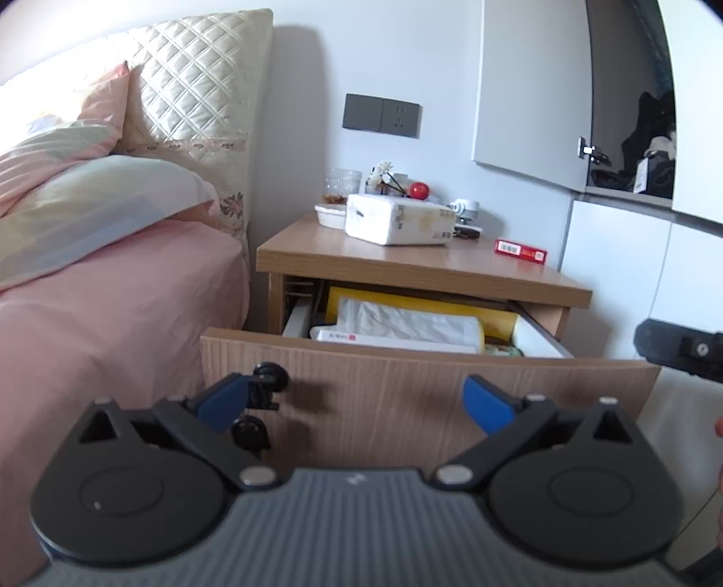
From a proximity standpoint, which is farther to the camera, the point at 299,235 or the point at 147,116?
the point at 147,116

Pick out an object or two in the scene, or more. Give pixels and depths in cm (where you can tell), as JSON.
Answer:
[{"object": "pink-covered bed", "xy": [104, 288], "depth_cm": 25.1}, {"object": "pulled-out drawer", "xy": [425, 361], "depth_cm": 20.6}, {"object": "tissue pack", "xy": [399, 219], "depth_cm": 40.4}, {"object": "crumpled white plastic bag", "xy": [407, 323], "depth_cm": 40.0}, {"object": "white box", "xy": [388, 340]}, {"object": "red box", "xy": [520, 251], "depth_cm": 48.1}]

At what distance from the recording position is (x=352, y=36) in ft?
2.021

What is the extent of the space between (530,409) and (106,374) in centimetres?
27.9

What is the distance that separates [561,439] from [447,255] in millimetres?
346

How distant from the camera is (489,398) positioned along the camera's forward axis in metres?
0.110

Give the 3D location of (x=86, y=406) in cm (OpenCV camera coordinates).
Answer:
(-19.9, 7.8, 17.4)

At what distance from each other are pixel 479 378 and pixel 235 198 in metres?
0.626

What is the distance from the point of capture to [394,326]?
1.280 feet

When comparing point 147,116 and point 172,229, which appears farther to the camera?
point 147,116

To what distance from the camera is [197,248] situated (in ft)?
1.463

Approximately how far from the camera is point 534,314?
0.447m

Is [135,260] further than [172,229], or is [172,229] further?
[172,229]

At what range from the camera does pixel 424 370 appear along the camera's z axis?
208mm

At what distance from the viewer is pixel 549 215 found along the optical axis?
79.5 centimetres

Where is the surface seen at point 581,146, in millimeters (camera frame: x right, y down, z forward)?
(608, -419, 692)

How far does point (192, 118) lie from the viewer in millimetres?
533

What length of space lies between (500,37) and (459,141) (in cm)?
33.0
